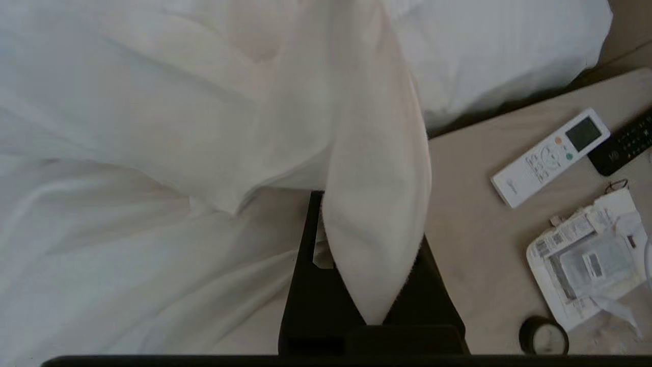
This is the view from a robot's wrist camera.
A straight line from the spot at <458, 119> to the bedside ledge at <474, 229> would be 16.0 centimetres long.
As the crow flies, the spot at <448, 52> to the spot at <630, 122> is 36.3 centimetres.
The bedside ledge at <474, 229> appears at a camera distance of 45.2 centimetres.
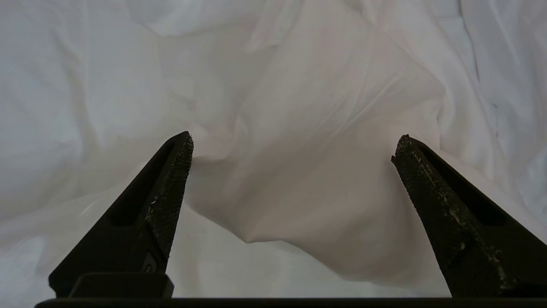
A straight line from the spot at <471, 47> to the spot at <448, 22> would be 4.2 centimetres long.
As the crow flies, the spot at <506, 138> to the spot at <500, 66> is 8.5 centimetres.
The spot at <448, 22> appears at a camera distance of 33.9 centimetres.
